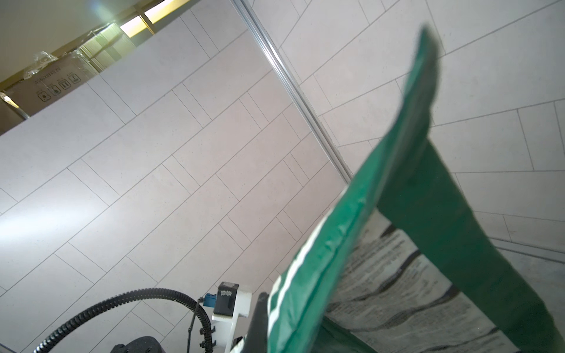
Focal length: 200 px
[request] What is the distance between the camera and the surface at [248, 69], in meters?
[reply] About 0.659 meters.
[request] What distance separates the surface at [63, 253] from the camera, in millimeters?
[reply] About 523 millimeters.
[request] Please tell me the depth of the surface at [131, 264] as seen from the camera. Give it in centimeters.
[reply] About 57.7 centimeters.
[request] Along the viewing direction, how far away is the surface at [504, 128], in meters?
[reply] About 0.361 meters.
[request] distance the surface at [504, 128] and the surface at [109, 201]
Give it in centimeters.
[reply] About 90.9 centimeters.
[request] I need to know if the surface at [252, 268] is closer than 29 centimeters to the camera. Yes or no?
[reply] No.
